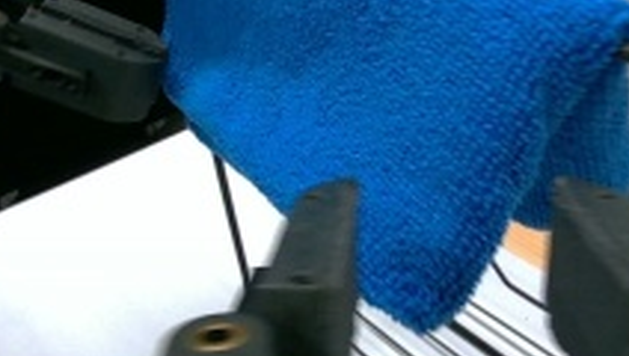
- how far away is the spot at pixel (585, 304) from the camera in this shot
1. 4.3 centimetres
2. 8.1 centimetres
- 2.
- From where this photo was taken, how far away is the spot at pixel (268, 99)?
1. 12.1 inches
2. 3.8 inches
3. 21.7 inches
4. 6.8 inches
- 4.
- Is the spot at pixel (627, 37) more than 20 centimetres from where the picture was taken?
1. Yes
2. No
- 2.
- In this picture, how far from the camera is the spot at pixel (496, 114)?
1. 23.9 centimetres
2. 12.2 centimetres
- 2.
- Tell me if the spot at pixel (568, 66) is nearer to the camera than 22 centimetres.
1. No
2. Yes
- 2.
